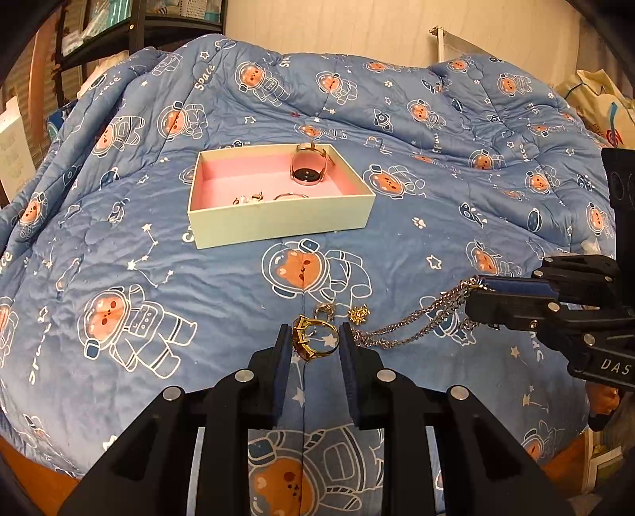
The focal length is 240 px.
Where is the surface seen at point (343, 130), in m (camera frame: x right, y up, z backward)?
(0.063, 0.321, -0.506)

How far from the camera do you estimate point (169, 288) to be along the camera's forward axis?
19.5 cm

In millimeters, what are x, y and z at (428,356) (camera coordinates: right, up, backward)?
(95, -76, -182)

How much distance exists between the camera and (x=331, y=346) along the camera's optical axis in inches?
7.27

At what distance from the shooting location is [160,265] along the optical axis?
211mm

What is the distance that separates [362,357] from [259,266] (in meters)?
0.16

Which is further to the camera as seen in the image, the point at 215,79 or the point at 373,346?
the point at 215,79

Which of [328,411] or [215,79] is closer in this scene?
[328,411]

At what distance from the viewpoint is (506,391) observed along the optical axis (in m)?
0.16

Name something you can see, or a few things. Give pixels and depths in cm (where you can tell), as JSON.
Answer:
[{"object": "silver chain", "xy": [412, 322]}, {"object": "blue astronaut-print quilt", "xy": [198, 301], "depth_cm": 19.1}, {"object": "gold ring", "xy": [315, 337]}, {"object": "thin ring", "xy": [290, 196]}, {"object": "bag", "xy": [595, 106]}, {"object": "dark shelf", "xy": [118, 31]}]

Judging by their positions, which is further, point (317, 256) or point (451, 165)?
point (451, 165)

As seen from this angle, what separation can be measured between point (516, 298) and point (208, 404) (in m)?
0.14

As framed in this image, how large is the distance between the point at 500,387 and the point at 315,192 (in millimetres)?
329

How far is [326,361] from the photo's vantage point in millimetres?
175

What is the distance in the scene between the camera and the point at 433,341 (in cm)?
19.2

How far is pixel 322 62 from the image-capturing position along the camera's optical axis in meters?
0.45

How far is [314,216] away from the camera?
252 millimetres

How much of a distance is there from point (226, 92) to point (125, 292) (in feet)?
1.48
